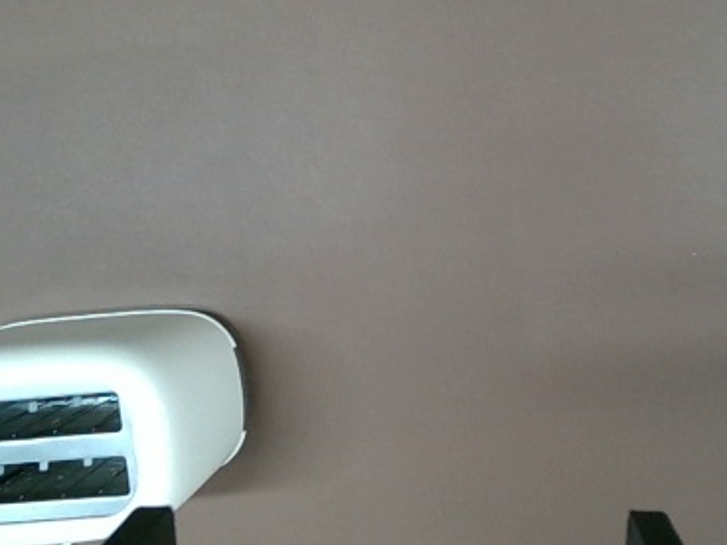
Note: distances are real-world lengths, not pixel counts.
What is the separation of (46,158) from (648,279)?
1.631ft

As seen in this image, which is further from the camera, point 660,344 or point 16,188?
point 16,188

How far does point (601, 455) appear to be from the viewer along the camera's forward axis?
61.0cm

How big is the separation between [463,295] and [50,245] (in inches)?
13.36

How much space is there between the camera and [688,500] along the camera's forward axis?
0.604m

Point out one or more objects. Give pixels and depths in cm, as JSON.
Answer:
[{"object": "white toaster", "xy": [40, 449], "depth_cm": 50.8}]

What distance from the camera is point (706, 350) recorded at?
594 mm

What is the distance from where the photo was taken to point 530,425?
2.019 ft

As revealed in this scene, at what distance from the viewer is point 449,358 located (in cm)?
62.0

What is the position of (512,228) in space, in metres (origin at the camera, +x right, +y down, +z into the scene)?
(0.120, -0.036, 0.606)

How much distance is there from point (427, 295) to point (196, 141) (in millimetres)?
223

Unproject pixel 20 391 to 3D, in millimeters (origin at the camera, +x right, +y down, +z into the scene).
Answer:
(-209, 73, 495)

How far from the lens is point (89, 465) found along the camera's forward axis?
1.711 feet

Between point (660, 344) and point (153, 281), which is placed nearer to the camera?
point (660, 344)

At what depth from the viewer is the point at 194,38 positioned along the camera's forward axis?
0.627 m

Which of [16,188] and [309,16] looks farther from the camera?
[16,188]

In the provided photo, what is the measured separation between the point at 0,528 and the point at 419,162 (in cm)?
38.2

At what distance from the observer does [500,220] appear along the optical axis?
0.607m
